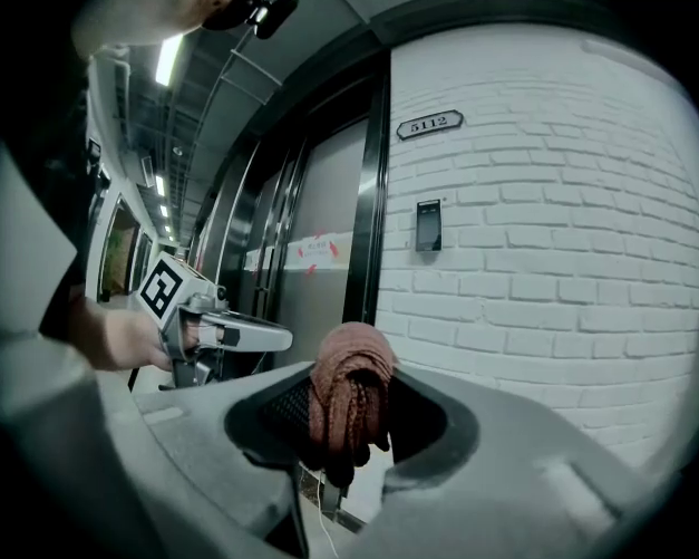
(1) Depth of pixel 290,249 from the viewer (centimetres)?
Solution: 119.6 centimetres, roughly.
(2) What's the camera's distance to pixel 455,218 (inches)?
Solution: Estimated at 16.1 inches.
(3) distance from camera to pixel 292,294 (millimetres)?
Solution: Pixel 292,294 sits about 1090 millimetres away.
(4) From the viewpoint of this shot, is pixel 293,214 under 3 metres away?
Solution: Yep.
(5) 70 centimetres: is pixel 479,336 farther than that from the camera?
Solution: Nope.
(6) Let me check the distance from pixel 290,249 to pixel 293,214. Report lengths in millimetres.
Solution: Best guess: 293 millimetres.
